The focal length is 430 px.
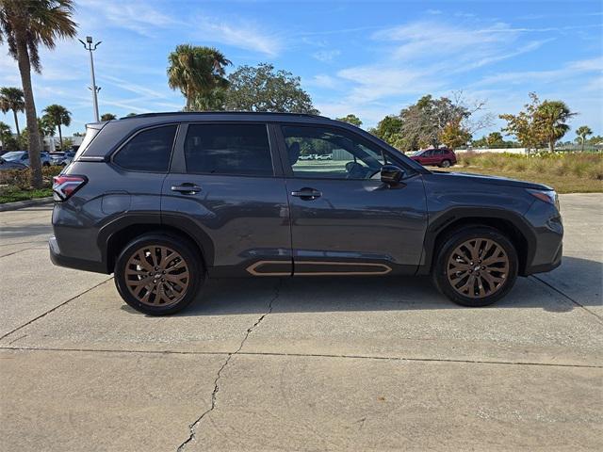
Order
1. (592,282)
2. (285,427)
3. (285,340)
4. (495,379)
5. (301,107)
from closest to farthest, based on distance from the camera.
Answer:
(285,427) → (495,379) → (285,340) → (592,282) → (301,107)

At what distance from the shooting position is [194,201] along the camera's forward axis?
4.09 metres

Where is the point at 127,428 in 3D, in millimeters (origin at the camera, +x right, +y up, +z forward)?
(-1020, -1191, 2547)

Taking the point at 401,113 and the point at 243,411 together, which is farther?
the point at 401,113

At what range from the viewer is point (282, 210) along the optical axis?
13.4 feet

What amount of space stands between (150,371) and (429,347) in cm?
218

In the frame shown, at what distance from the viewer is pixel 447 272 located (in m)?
4.29

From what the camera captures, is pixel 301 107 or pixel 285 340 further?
pixel 301 107

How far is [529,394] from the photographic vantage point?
2857mm

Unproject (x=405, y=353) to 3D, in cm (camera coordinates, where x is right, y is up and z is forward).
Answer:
(82, -100, 341)

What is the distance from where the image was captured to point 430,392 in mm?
2891

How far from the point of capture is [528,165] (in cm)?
2467

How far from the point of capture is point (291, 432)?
98.7 inches

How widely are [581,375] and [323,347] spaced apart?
186cm

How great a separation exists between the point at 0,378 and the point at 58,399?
64 cm

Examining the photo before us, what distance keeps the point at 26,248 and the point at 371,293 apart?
242 inches

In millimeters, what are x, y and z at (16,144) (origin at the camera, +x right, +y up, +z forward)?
(-43119, 12330, 65688)

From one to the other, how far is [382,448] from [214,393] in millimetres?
1165

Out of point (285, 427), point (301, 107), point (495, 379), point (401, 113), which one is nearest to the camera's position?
point (285, 427)

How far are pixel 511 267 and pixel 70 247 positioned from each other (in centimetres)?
430

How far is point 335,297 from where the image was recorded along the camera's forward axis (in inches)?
185

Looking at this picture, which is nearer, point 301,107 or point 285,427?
point 285,427

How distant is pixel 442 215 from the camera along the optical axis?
163 inches
